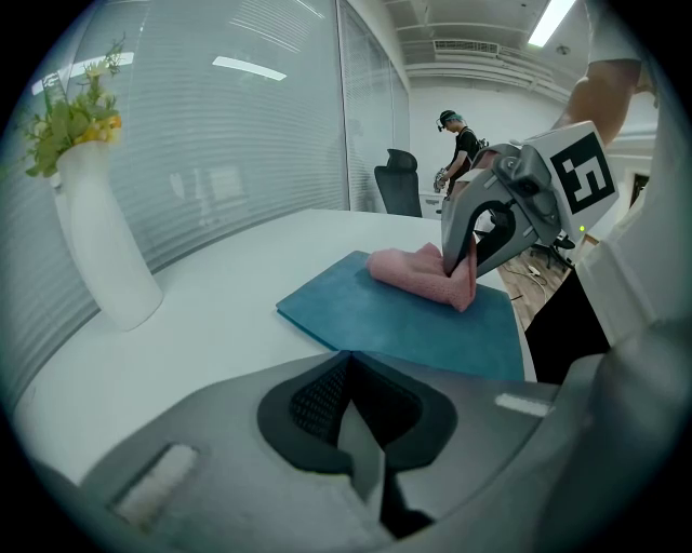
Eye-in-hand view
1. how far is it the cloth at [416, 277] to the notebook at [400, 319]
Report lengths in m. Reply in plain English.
About 0.049 metres.
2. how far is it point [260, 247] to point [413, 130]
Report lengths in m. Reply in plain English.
About 3.217 metres.
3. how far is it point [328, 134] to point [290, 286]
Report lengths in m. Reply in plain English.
About 0.851 metres.
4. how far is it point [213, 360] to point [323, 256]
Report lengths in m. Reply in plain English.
About 0.218 metres.
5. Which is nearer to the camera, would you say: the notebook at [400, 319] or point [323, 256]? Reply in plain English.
The notebook at [400, 319] is nearer the lens.
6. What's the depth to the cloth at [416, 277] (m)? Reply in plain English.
Around 0.167 metres.
